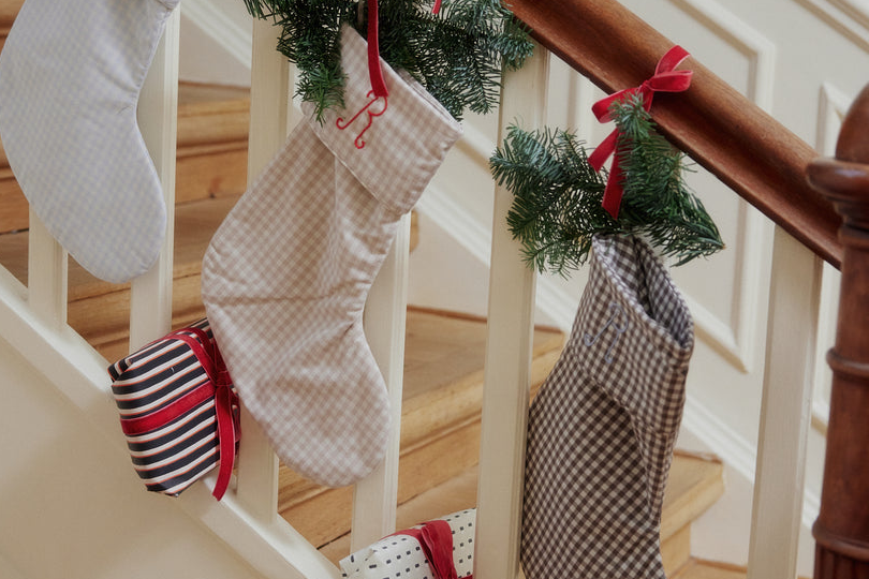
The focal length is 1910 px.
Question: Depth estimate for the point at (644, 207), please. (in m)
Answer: around 1.729 m

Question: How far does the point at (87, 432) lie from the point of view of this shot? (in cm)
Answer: around 201.6 cm

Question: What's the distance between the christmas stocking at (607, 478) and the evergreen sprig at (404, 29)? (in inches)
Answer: around 18.2 in

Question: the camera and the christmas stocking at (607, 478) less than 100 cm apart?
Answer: no

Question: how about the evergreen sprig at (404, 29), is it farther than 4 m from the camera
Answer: no

